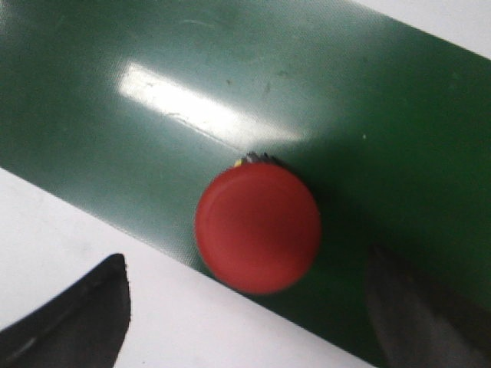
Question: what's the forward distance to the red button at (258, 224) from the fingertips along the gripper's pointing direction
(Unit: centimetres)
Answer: 1.7 cm.

